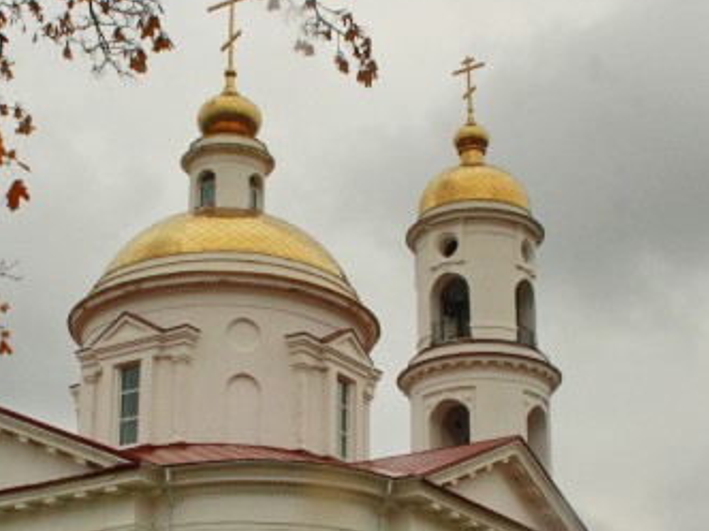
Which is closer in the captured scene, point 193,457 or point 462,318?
point 193,457

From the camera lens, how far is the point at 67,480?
89.5 ft

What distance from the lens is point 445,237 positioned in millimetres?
39308

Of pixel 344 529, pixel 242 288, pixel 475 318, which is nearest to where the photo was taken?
pixel 344 529

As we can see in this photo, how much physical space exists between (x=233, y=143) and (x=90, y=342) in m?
5.93

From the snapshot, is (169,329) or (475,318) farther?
(475,318)

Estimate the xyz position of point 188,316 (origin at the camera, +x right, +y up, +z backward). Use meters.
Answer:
(-3.41, -1.06, -32.05)

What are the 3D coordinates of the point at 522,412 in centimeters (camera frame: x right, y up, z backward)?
(399, -354, -3759)

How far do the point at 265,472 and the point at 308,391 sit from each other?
5.66m

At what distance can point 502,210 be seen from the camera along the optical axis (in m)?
39.0

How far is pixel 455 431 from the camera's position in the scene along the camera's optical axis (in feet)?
127

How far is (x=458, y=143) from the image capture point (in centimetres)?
4215

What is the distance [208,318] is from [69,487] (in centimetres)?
588

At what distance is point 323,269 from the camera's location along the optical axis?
34.1 meters

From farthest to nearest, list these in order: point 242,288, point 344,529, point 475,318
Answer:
point 475,318 → point 242,288 → point 344,529

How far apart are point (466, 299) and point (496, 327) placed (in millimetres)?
1424

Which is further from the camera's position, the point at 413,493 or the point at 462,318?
the point at 462,318

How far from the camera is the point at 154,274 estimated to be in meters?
32.2

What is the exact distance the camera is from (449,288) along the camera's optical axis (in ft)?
130

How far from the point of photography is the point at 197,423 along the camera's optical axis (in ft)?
103

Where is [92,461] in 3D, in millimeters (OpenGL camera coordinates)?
(-4661, -3499, -27467)

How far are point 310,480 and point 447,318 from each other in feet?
42.9

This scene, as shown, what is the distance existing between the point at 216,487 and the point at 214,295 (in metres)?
6.27
